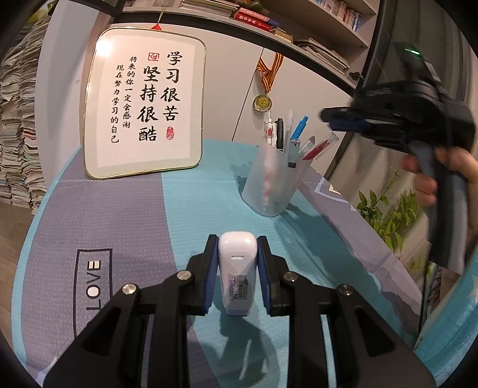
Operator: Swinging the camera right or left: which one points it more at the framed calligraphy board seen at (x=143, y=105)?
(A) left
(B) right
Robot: A
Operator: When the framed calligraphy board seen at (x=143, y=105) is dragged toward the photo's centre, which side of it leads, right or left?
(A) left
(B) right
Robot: B
